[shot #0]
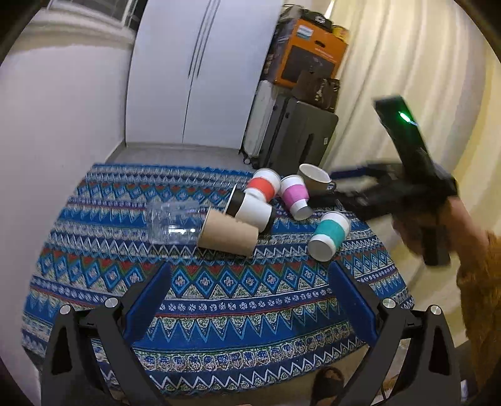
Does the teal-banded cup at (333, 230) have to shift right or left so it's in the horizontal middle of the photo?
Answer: left
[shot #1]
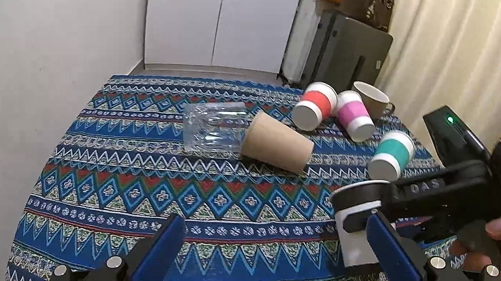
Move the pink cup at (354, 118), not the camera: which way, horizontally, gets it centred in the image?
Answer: left
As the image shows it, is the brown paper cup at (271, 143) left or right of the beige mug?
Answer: left
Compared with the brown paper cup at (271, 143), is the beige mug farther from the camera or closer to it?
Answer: farther
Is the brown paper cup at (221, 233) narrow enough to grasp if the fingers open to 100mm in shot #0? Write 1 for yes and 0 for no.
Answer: 1
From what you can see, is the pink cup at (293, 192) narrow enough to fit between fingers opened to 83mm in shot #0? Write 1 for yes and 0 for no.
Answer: 1
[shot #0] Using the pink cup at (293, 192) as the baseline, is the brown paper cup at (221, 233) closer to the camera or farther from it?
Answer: closer
